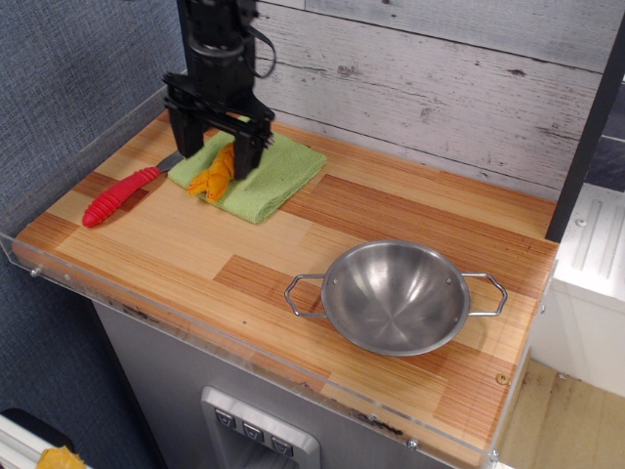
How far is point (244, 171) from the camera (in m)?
0.489
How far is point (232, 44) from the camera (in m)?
0.436
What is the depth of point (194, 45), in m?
0.431
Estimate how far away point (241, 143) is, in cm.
46.9
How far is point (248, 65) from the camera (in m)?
0.469
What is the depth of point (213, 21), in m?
0.419
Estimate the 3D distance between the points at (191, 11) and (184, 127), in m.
0.098
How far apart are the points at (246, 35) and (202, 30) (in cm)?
4.1
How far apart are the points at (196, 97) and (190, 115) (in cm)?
2.8
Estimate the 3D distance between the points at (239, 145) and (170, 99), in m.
0.076
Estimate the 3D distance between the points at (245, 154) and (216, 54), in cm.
8.3
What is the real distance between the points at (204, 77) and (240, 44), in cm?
3.8
